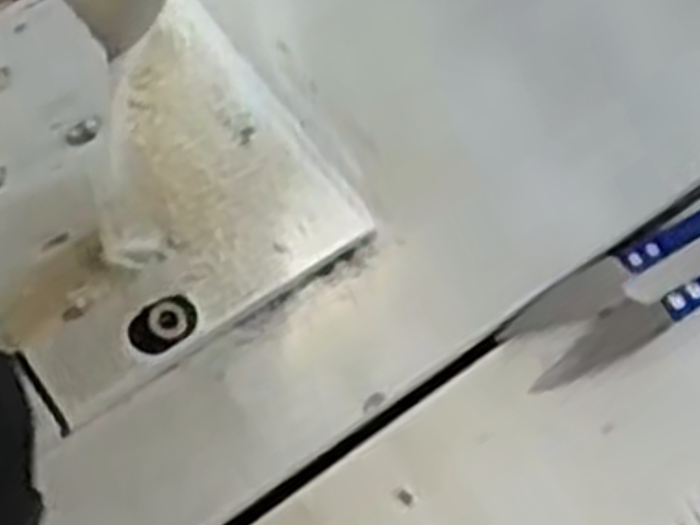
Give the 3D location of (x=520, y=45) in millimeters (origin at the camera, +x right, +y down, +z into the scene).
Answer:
(50, -64, 410)

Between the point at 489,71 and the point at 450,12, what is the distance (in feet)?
0.069

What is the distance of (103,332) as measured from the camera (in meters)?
0.343

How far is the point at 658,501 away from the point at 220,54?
6.46 inches

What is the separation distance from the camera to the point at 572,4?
1.372 feet

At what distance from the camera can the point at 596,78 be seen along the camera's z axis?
0.417m

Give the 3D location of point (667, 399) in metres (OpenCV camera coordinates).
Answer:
(0.082, 0.035, 0.370)

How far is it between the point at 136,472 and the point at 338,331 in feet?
0.209

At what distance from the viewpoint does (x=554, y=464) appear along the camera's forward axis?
1.186 ft

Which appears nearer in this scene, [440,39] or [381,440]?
[381,440]

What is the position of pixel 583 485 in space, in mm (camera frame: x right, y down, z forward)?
(58, 56, 359)

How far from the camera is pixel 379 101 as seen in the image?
389 mm

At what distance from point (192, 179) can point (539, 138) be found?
4.19 inches

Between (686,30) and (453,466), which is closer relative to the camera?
(453,466)

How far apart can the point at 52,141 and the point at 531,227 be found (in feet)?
0.598

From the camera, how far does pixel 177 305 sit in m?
0.347

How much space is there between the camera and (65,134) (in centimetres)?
25.0

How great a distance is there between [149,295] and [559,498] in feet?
0.376

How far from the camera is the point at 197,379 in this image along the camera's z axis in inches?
14.01

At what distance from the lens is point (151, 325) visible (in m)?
0.345
